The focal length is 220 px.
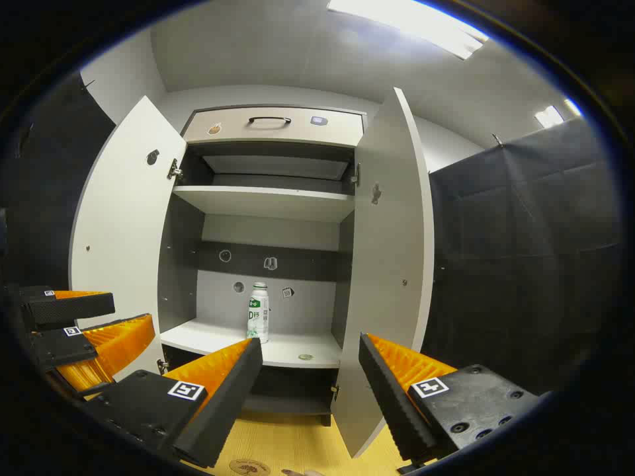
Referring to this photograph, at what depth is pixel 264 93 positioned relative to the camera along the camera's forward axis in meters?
1.843

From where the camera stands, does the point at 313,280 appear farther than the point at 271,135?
Yes

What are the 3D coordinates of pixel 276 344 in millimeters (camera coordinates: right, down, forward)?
(-114, 346, 532)

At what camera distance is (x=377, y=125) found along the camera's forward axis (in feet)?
1.191

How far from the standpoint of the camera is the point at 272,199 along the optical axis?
0.542 metres

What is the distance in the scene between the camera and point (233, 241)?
695 millimetres

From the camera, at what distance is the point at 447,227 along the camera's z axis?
1091 mm

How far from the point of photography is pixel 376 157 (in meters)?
0.370

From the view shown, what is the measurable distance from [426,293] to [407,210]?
4.71 inches

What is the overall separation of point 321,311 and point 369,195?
48.5 cm

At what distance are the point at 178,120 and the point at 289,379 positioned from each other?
2.726 meters

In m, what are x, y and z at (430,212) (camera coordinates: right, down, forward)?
(0.129, -0.033, 0.217)

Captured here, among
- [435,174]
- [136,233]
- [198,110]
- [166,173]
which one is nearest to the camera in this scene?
[136,233]

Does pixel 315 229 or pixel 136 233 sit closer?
pixel 136 233

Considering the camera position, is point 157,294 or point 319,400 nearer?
point 157,294

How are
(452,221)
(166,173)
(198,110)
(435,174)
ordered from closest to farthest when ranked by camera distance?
1. (166,173)
2. (198,110)
3. (452,221)
4. (435,174)

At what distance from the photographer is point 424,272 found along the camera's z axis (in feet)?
0.667

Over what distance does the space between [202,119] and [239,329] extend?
2.539 feet

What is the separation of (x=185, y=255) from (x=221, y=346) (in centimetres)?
33.2

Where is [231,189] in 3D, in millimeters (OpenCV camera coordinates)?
(-210, -138, 483)

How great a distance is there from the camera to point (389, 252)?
0.296m

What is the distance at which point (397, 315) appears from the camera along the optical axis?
9.45 inches

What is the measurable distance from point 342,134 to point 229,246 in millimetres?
547
